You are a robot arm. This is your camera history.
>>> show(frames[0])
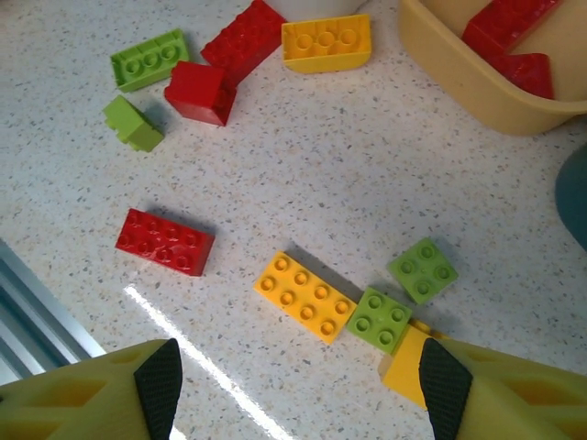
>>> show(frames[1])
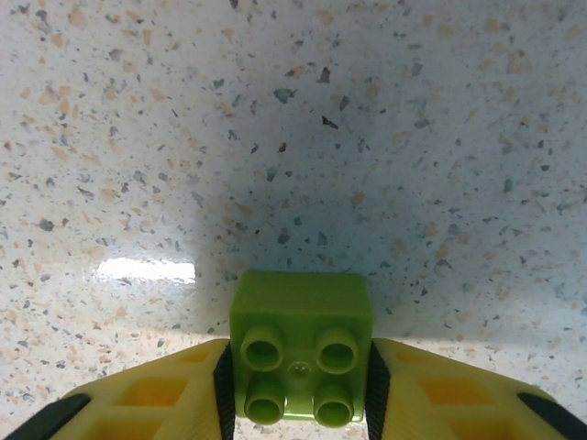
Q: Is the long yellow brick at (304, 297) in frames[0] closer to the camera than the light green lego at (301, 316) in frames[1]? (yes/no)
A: No.
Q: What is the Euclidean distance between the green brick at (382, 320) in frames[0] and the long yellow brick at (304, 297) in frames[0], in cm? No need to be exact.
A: 5 centimetres.
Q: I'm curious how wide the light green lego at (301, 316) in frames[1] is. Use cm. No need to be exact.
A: 3 centimetres.
